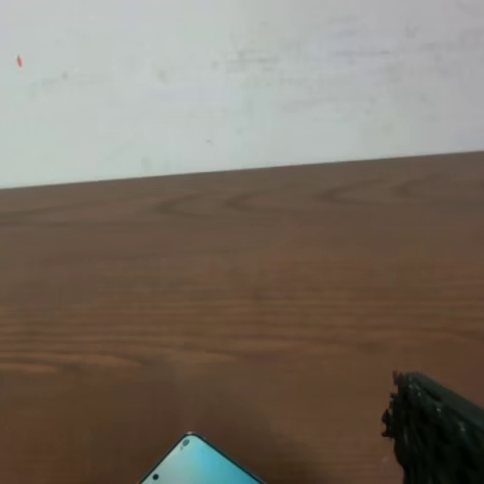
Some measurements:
* **the phone at (194,464) offset from the gripper tips along pointing direction:** 10cm
